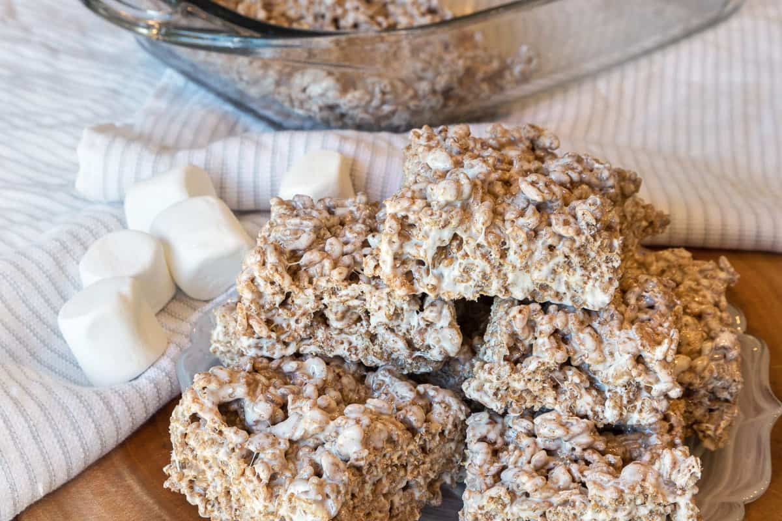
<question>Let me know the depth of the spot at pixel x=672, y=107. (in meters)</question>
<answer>0.510 meters.</answer>
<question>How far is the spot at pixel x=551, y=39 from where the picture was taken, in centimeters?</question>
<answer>48.8 centimeters.</answer>
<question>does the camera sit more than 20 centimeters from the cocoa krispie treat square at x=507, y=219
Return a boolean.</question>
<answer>True</answer>
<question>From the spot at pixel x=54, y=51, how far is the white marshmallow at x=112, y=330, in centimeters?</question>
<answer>20.6 centimeters.</answer>
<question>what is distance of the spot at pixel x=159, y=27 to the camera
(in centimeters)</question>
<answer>43.9 centimeters.</answer>
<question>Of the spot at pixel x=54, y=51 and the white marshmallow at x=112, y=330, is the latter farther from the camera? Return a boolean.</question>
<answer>False</answer>
